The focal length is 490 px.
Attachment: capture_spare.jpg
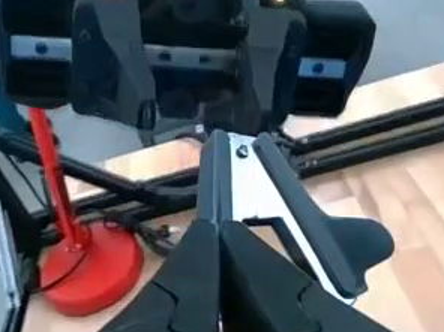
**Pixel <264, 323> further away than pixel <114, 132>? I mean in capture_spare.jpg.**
Nope.

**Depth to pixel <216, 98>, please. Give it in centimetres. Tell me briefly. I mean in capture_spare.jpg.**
Around 26.2 centimetres.

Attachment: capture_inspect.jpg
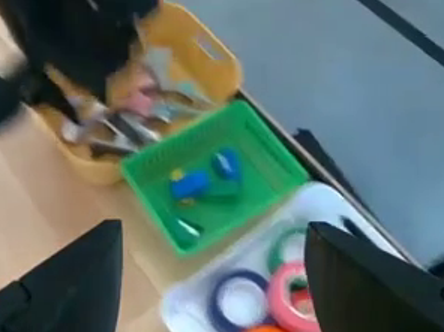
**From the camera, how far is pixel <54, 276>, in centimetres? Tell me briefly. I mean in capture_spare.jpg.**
Close to 65.4 centimetres.

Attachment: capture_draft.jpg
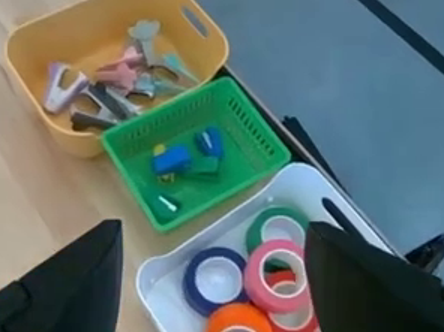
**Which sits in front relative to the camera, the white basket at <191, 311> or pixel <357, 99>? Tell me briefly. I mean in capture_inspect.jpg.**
Going with the white basket at <191, 311>.

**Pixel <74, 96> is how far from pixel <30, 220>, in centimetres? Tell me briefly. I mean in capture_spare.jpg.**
Looks like 54.4 centimetres.

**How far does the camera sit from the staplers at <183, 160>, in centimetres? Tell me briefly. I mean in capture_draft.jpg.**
Maybe 47.9 centimetres.

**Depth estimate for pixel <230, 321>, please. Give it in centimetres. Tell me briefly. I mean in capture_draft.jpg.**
Around 40.8 centimetres.

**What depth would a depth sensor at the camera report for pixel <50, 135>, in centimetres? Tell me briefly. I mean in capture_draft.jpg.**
Around 50.7 centimetres.

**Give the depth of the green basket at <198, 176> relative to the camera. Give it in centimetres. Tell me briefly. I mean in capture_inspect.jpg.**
Around 48.9 centimetres.

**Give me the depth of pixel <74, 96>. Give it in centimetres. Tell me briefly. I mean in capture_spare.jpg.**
It's 23.4 centimetres away.

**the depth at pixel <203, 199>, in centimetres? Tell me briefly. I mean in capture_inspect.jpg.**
51.2 centimetres or so.

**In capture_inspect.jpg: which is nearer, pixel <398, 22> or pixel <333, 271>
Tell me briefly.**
Closer: pixel <333, 271>

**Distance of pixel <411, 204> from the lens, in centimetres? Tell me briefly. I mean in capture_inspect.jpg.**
Looks like 152.9 centimetres.

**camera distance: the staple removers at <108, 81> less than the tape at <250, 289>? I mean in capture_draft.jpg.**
Nope.

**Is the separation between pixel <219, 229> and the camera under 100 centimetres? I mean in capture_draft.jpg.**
Yep.

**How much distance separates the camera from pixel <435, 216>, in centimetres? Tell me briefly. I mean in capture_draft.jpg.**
Estimated at 153.7 centimetres.

